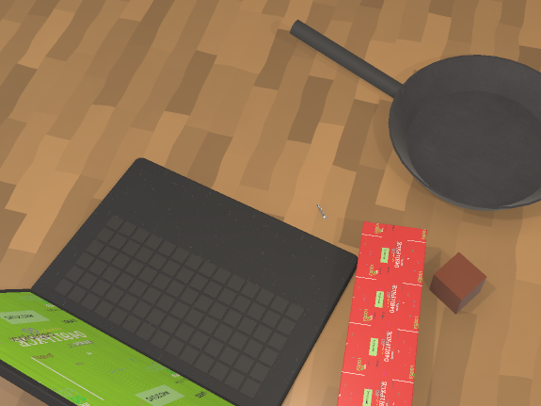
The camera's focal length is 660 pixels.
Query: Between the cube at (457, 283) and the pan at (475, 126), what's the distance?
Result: Straight line: 0.250 m.
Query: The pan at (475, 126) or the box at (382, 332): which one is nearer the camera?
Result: It looks like the box is nearer.
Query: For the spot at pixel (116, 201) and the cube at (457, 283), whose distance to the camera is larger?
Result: The spot at pixel (116, 201) sits farther back.
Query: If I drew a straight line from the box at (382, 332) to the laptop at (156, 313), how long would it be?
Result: roughly 0.254 m
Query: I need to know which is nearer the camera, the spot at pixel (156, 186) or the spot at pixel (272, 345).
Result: The spot at pixel (272, 345) sits closer.
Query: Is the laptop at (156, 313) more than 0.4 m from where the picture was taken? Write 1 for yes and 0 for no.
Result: 1
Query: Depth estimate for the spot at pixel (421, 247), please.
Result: That's 0.699 m.
